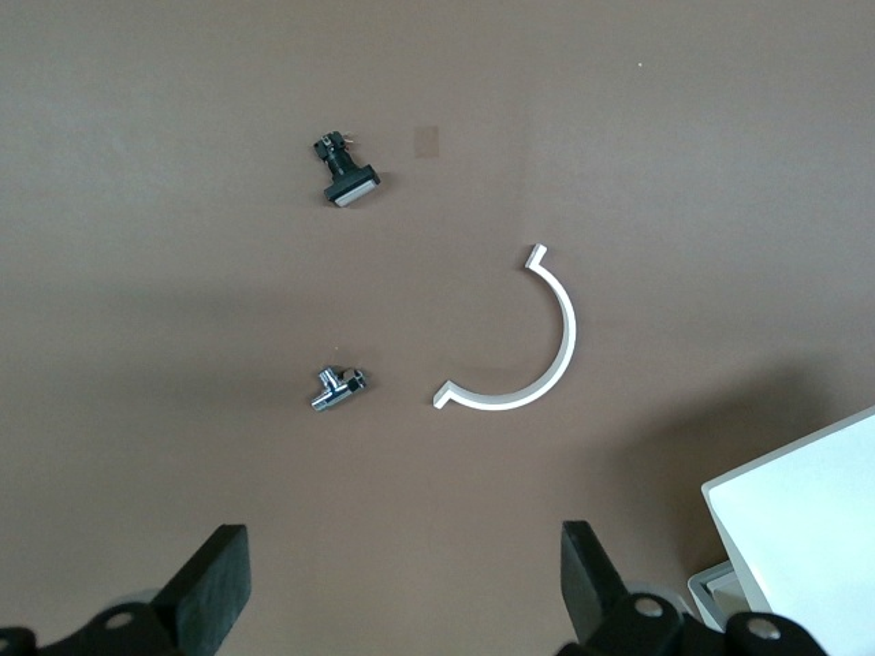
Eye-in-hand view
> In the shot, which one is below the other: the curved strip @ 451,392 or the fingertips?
The fingertips.
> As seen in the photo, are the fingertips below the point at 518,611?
No.
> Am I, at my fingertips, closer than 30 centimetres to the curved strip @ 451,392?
No.
